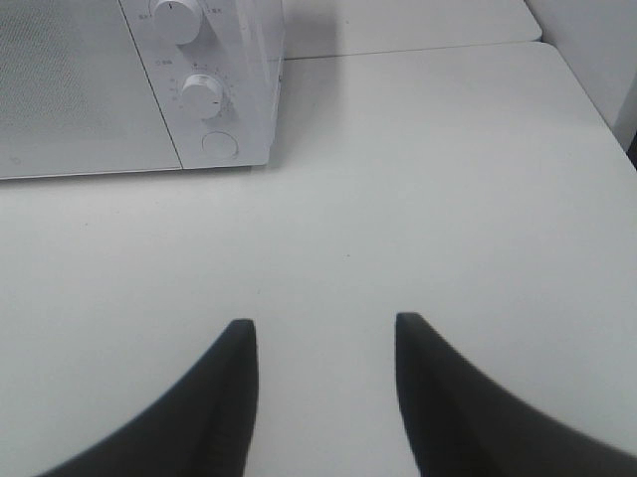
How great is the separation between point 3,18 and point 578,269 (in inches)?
20.25

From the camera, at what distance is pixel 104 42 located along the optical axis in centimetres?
42.0

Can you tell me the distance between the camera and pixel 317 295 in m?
0.42

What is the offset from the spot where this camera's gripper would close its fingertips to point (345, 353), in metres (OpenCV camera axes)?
(0.021, 0.072, 0.265)

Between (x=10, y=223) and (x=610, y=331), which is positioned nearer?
(x=610, y=331)

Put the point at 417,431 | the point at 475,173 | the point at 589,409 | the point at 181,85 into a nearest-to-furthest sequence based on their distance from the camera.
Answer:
the point at 417,431
the point at 589,409
the point at 181,85
the point at 475,173

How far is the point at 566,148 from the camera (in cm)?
52.8

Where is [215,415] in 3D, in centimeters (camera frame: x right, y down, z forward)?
(-1.7, 3.1, 8.1)

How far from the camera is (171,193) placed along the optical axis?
0.53m

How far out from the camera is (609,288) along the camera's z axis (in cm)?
40.8

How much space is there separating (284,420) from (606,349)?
0.24m

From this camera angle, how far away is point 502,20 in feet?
2.39

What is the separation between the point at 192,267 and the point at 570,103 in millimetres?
462

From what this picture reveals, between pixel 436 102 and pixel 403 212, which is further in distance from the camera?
pixel 436 102

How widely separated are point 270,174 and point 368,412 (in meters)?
0.28

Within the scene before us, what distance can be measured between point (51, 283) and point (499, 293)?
0.40m

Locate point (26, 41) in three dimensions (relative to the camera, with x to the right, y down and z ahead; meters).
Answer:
(-0.243, -0.149, 0.417)

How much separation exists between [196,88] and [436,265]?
10.28 inches

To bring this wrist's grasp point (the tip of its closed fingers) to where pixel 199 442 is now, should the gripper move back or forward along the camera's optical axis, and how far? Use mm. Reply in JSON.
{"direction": "back", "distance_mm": 49}

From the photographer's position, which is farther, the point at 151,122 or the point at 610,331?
the point at 151,122

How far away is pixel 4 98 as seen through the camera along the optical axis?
45.9 centimetres

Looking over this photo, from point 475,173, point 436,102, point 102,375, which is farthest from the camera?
point 436,102

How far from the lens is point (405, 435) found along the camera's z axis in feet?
1.12

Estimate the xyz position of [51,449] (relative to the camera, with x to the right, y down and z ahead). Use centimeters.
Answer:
(-18.9, 16.2, 35.4)

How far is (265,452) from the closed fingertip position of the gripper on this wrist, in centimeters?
25.7

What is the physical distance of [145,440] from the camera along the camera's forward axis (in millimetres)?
71

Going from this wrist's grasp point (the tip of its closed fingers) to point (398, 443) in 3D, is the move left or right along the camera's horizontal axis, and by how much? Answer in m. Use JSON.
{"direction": "right", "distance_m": 0.053}
